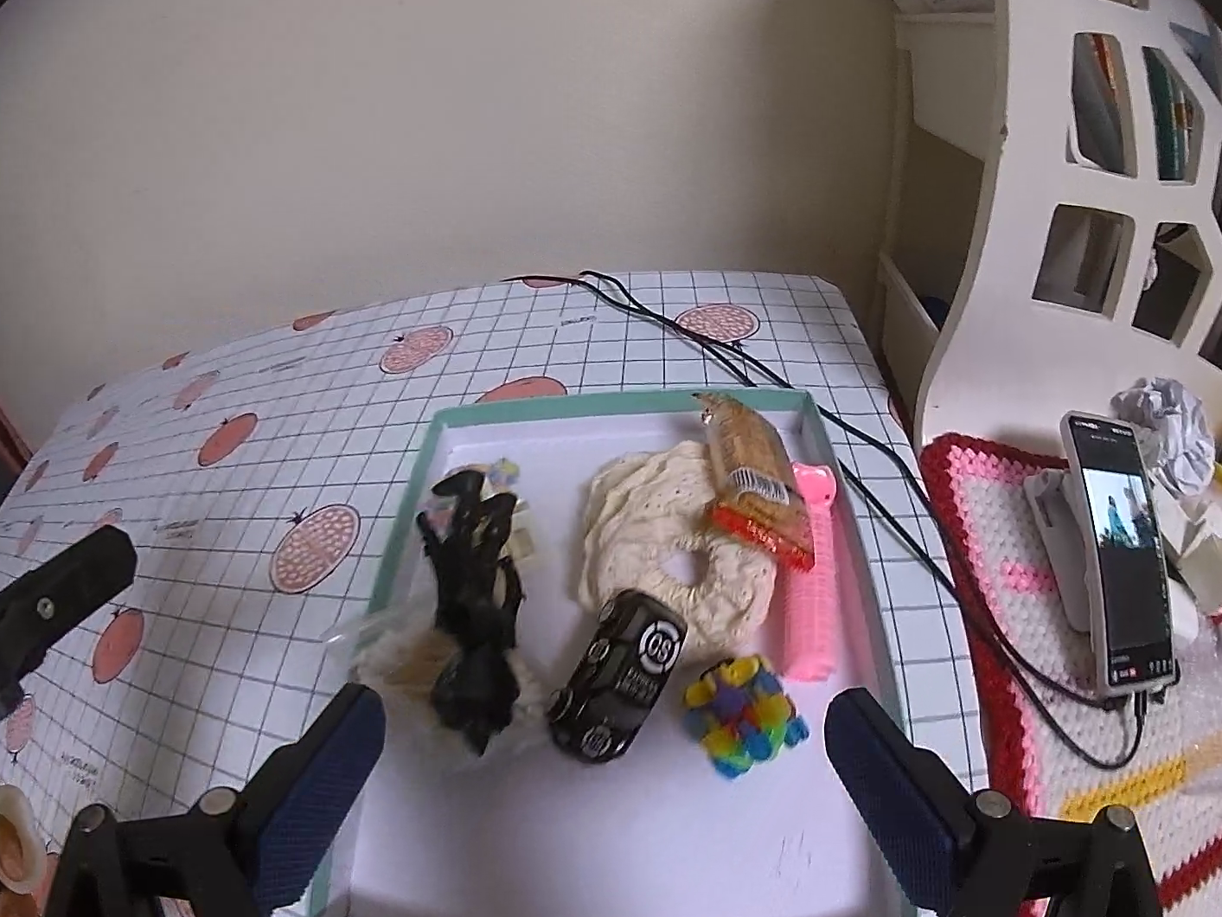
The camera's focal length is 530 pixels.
### How wide must the gripper open to fit around the black toy car, in cm?
Around 3.2 cm, I'd say.

### i need the depth for the black toy car
In cm, please.
Roughly 19.2 cm from the viewpoint.

### How long do you think the black toy car is, in cm?
Roughly 6.7 cm at its longest.

